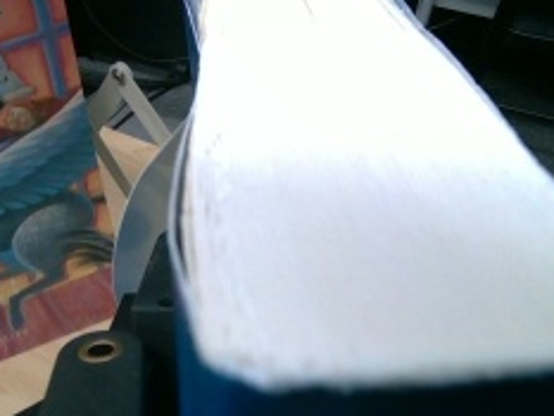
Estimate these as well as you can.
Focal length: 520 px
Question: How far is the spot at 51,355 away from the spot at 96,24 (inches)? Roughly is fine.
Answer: Around 55 inches.

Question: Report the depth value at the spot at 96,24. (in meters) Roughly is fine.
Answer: I'd say 1.49 meters.

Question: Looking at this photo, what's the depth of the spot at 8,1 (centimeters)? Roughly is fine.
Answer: Roughly 22 centimeters.

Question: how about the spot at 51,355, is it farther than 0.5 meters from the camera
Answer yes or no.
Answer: no

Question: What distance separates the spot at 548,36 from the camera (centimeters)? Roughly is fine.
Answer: I'd estimate 127 centimeters.

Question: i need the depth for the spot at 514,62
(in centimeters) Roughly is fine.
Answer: 201 centimeters, roughly.

